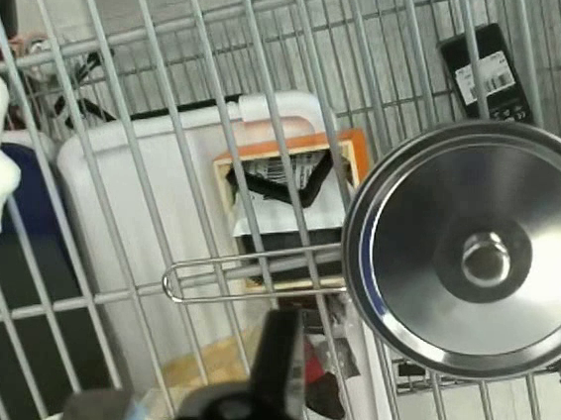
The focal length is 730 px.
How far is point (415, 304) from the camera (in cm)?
29.1
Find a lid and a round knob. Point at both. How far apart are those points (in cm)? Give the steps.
Lid: pixel (483, 197), depth ≈ 27.7 cm
Round knob: pixel (486, 259), depth ≈ 28.1 cm
Difference in the image plane ≈ 2.4 cm
Depth difference = 28.1 - 27.7 = 0.4 cm
Total distance = sqrt(difference in the image plane^2 + depth difference^2) = sqrt(2.4^2 + 0.4^2) = 2.4 cm
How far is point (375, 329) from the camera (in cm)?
29.4
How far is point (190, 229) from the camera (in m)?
0.738
